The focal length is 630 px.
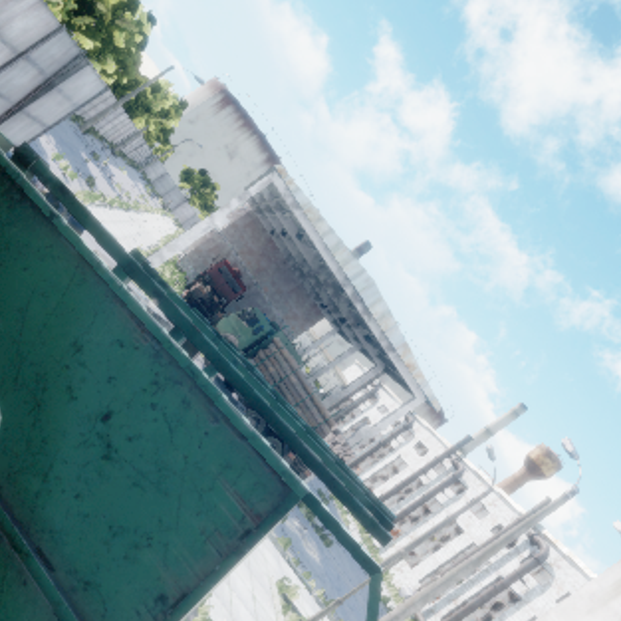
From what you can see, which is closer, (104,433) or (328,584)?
(104,433)

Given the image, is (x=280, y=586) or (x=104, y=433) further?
(x=280, y=586)

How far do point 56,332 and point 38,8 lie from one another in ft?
33.7

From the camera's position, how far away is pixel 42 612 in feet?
5.34

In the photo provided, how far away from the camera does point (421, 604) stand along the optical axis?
69.7 ft

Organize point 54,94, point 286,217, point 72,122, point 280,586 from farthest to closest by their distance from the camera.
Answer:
point 72,122 → point 286,217 → point 280,586 → point 54,94

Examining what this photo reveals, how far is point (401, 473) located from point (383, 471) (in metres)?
4.17

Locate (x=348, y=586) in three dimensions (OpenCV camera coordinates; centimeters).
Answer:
(153, 1207, 2846)

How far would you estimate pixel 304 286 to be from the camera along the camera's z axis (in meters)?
50.9

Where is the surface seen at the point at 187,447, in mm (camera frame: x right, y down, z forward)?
(-338, 368, 1705)

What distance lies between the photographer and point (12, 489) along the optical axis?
5.68 feet

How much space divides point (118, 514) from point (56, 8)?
16.8 m

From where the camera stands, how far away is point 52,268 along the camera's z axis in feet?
6.28

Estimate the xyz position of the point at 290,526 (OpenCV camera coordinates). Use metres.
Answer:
(-0.86, 8.20, 24.41)

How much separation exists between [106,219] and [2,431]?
100 feet

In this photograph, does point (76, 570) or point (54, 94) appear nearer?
point (76, 570)

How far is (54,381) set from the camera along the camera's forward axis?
1806 millimetres

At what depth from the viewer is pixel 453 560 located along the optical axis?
49366mm

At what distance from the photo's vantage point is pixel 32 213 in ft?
6.50

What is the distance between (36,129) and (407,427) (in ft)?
193

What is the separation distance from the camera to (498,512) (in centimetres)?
5091

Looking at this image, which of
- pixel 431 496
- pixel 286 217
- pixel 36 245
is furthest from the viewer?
pixel 431 496

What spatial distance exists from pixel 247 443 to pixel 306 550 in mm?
24298
